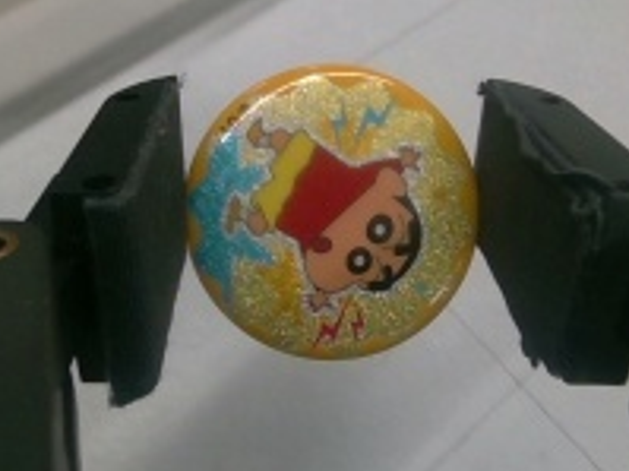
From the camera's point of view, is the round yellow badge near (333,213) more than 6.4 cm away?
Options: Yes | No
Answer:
Yes
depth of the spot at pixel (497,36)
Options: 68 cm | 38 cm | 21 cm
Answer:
21 cm
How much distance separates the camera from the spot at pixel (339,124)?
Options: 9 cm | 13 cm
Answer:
9 cm
